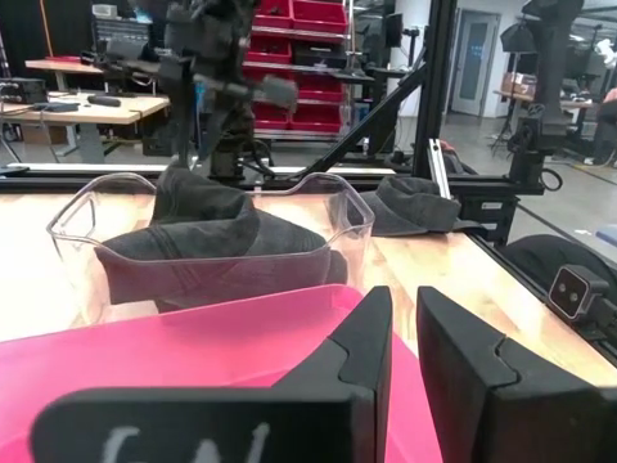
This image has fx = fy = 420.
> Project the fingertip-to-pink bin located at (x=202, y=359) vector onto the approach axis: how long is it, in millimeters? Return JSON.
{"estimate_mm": 147}
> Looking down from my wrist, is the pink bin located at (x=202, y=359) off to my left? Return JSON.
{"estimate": true}
